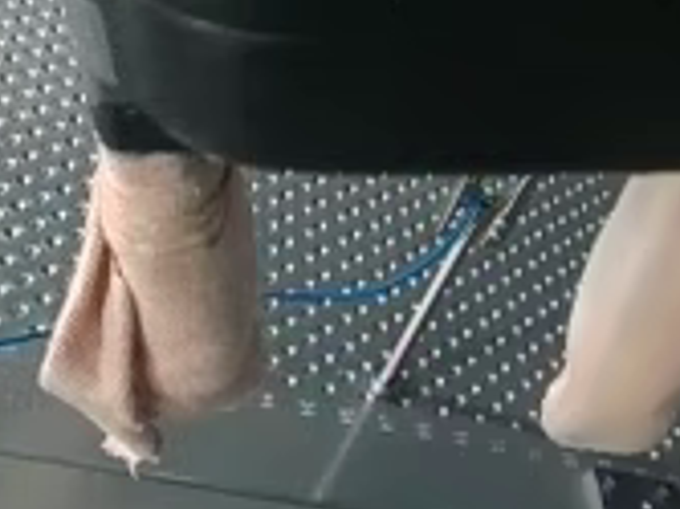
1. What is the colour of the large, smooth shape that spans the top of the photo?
The large, smooth shape at the top of the photo is black.
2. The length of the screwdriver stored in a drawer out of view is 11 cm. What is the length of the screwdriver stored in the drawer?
The length of the screwdriver stored in the drawer is 11 cm.
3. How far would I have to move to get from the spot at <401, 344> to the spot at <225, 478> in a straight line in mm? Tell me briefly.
It comes to 108 mm.
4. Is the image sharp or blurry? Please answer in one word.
Blurry
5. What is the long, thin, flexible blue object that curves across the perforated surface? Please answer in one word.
Cable
